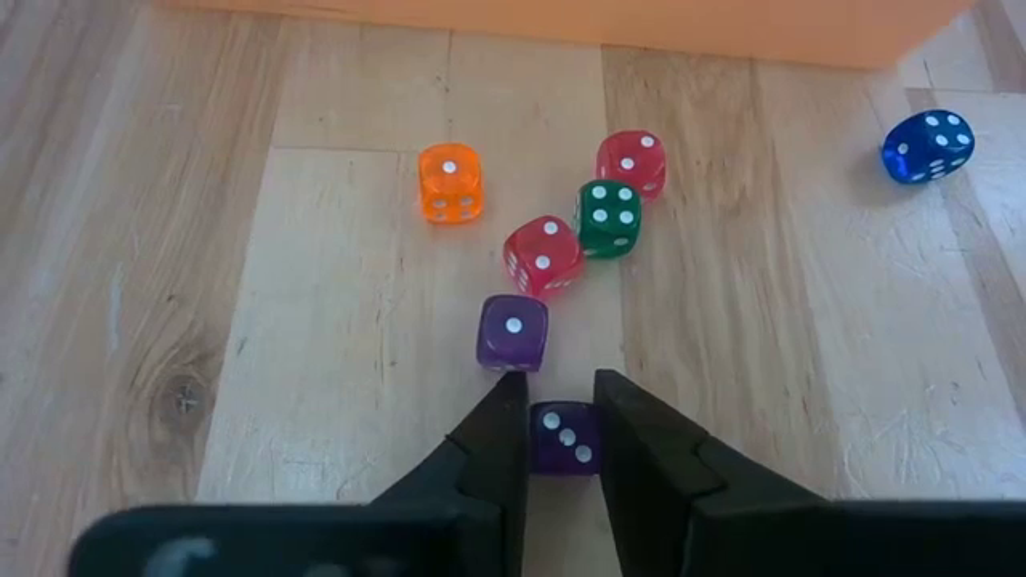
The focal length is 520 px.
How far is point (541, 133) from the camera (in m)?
0.137
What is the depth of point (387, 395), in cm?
11.0
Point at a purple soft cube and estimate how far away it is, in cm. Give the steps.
Pixel: (515, 314)
Edges: (480, 329), (545, 337)
Size in pixels = sqrt((545 - 480)**2 + (337 - 329)**2) = 65 px
True size ~ 1.3 cm
Depth = focal length * true size / size in pixels = 520 * 1.3 / 65 = 10.4 cm
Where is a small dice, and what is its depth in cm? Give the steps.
Pixel: (932, 143)
Edges: (912, 116), (942, 176)
Size in pixels = sqrt((942 - 912)**2 + (176 - 116)**2) = 67 px
True size ~ 1.8 cm
Depth = focal length * true size / size in pixels = 520 * 1.8 / 67 = 14.0 cm
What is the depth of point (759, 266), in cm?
12.7
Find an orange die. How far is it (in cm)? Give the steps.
Pixel: (451, 162)
Edges: (449, 143), (452, 223)
Size in pixels = sqrt((452 - 449)**2 + (223 - 143)**2) = 80 px
True size ~ 1.8 cm
Depth = focal length * true size / size in pixels = 520 * 1.8 / 80 = 11.7 cm
